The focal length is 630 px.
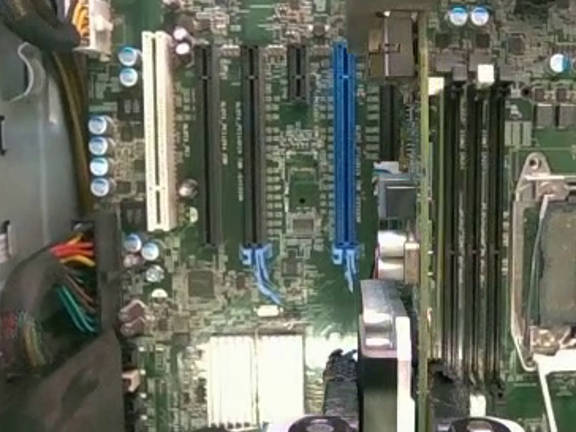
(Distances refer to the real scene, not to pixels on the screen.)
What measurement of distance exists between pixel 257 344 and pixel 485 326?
0.348ft

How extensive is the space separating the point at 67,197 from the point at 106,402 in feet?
0.292

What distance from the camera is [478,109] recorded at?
270 millimetres

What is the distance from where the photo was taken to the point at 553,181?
273mm

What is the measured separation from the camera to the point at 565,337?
0.925ft

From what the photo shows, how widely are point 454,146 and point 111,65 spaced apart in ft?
0.518

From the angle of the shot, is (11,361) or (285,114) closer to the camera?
(11,361)

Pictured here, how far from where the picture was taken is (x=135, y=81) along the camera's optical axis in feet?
0.911

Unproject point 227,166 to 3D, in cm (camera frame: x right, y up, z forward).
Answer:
(-2.7, 2.2, 28.6)

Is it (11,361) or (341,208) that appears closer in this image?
(11,361)

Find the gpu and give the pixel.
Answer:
[386, 347]

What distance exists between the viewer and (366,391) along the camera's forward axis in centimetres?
13.0

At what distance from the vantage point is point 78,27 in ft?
0.837

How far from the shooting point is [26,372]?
8.85 inches

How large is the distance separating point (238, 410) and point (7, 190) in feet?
0.459

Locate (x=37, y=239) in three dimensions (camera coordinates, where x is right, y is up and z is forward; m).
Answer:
(-0.099, -0.009, 0.260)

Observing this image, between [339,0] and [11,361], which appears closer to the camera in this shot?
[11,361]

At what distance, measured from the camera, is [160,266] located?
0.966 ft
